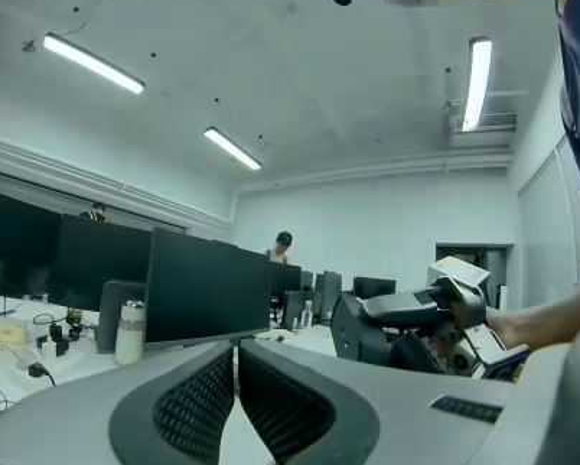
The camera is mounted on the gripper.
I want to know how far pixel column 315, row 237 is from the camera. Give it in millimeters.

3921 mm.

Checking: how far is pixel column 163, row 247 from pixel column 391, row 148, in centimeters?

393.1 cm.

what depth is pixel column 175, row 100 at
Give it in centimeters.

260.5 cm.

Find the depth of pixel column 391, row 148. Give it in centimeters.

353.7 cm.

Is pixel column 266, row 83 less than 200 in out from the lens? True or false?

True.

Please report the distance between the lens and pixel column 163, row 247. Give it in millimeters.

507 mm.

